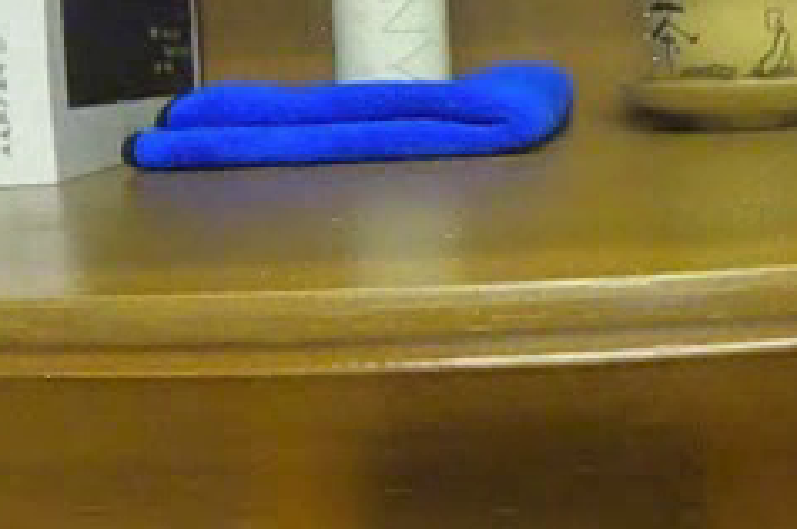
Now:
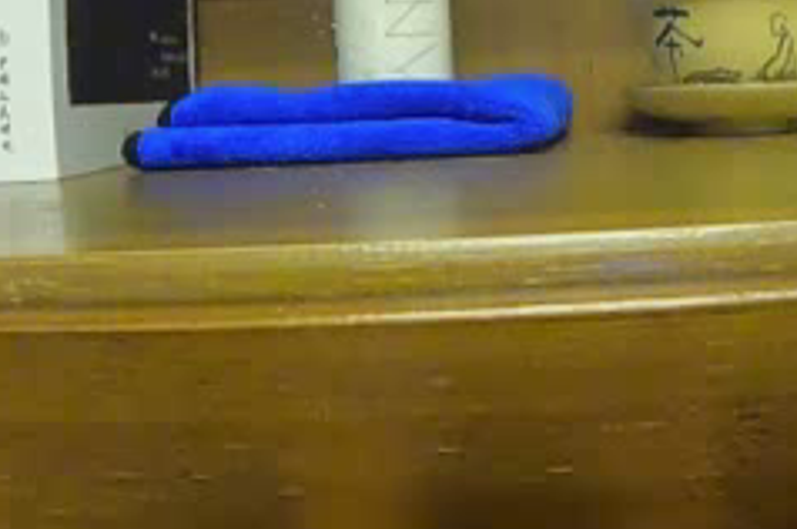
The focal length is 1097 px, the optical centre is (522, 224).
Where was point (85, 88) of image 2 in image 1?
[83, 90]
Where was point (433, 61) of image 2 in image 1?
[430, 56]
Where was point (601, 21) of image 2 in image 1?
[599, 8]
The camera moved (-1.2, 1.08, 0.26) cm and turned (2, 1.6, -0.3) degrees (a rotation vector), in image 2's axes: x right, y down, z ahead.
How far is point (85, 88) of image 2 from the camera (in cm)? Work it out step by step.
Same point in image 1: (83, 90)
Lens distortion: too large to triangulate
Depth: about 35.1 cm
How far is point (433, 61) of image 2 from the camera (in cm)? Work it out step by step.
Same point in image 1: (430, 56)
Lens distortion: too large to triangulate
Depth: about 39.8 cm
